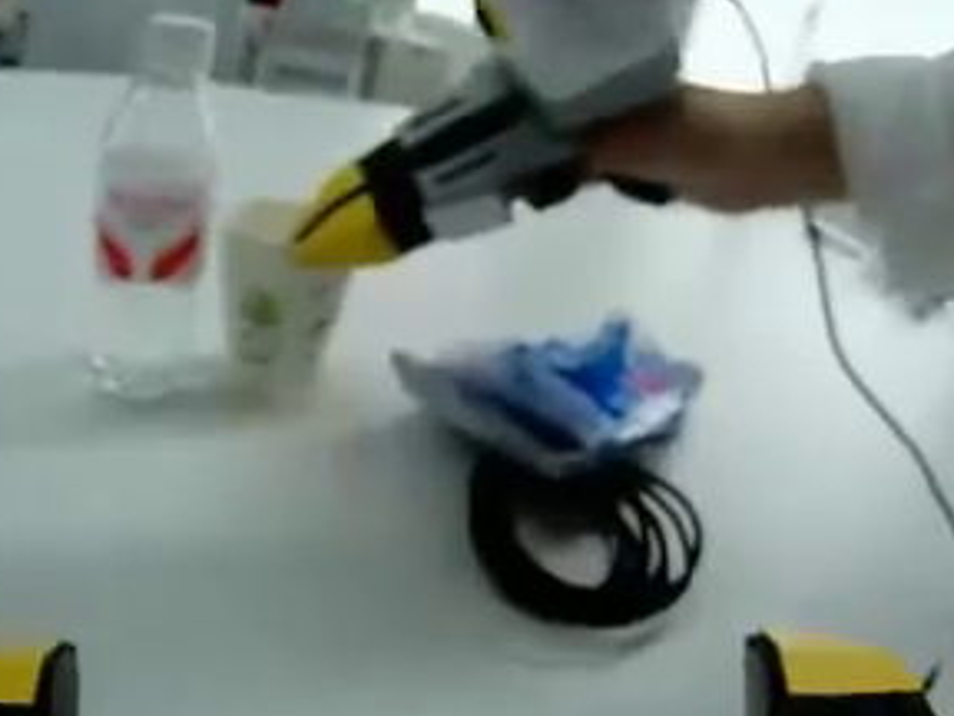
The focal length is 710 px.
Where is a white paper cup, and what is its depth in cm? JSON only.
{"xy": [279, 309], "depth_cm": 33.4}
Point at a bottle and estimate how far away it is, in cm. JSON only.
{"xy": [157, 187], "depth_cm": 27.9}
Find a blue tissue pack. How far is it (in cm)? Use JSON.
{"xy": [561, 409], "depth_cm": 31.2}
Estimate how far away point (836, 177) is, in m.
0.254
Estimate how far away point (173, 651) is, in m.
0.215
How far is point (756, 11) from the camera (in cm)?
237.2
